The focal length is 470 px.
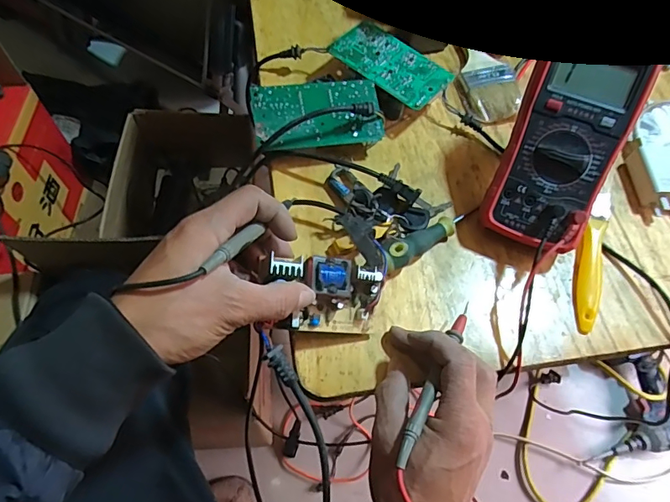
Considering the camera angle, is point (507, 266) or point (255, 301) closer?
point (255, 301)

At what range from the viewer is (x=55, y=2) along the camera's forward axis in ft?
3.464

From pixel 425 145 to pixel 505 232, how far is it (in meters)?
0.132

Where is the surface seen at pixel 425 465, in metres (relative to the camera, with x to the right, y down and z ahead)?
(0.057, 0.136, 0.296)

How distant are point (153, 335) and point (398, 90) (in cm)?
34.0

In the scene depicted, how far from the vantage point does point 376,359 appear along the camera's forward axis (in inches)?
14.86

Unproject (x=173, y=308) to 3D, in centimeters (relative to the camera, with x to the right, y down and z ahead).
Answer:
(-9.2, 3.3, 26.6)

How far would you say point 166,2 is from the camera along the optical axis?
1160 mm

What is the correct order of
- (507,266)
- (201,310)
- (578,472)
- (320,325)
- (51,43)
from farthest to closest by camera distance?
1. (51,43)
2. (578,472)
3. (507,266)
4. (320,325)
5. (201,310)

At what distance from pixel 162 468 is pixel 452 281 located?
0.292m

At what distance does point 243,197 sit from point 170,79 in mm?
1158

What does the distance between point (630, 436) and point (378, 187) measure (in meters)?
0.767

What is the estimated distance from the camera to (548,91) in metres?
0.388

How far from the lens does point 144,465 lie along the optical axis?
382 mm

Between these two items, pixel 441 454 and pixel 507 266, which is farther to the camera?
pixel 507 266

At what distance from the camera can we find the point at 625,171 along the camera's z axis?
0.480 meters

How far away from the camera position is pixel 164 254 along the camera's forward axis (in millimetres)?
281

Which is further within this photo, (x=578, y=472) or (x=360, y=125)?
(x=578, y=472)

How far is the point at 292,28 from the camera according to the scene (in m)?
0.551

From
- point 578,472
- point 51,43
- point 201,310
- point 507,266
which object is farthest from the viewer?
point 51,43

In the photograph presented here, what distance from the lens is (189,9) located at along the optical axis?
3.890ft

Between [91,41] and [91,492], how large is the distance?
46.04 inches

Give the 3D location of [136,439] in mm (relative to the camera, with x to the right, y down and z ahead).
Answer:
(-164, 156, 386)
